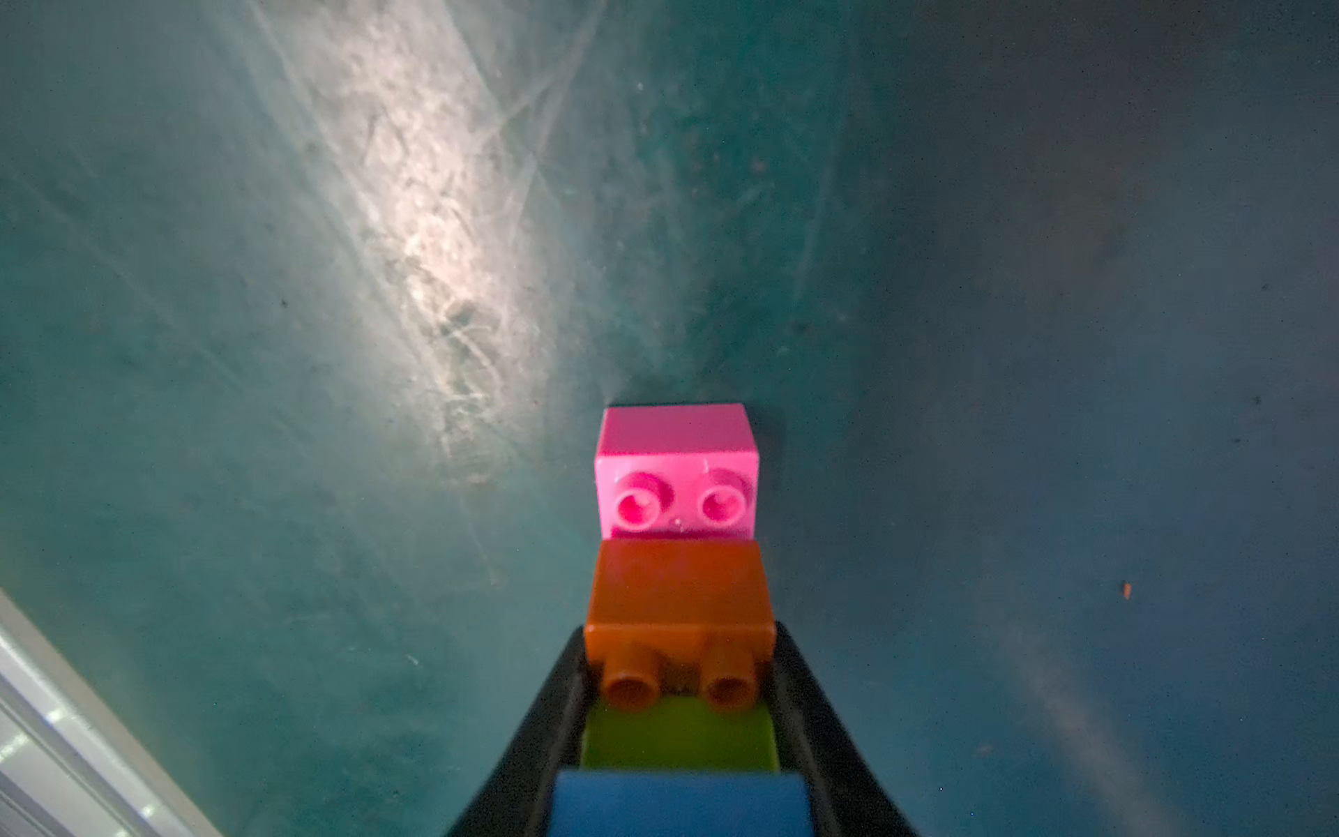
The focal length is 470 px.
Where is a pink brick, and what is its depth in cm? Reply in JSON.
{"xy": [678, 471], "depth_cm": 9.0}
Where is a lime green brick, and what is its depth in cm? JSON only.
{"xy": [678, 736], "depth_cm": 7.3}
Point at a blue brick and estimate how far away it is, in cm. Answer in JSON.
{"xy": [678, 804], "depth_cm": 5.6}
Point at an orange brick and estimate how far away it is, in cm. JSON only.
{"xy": [678, 602], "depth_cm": 7.9}
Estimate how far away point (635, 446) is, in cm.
9.2
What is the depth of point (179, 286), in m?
0.090
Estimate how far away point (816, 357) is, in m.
0.102
